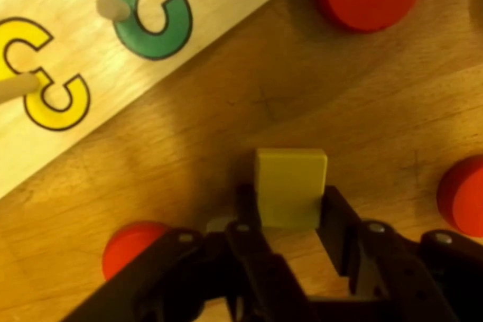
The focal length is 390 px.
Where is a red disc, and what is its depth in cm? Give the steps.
Pixel: (137, 235)
Opposite edges: (102, 264), (152, 222)
Span in pixels = √((152 − 102)² + (264 − 222)²) = 65 px
Actual span ≈ 2.9 cm
Depth = focal length × actual span ÷ span in pixels = 390 × 2.9 ÷ 65 = 17.4 cm
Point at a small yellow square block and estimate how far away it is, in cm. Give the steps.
Pixel: (290, 183)
Opposite edges: (289, 227), (291, 149)
Span in pixels = √((291 − 289)² + (227 − 149)²) = 78 px
Actual span ≈ 3.2 cm
Depth = focal length × actual span ÷ span in pixels = 390 × 3.2 ÷ 78 = 16.0 cm
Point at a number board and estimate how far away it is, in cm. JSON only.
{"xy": [36, 31], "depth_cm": 13.2}
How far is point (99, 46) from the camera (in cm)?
13.5
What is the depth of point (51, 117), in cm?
14.2
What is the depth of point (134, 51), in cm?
13.6
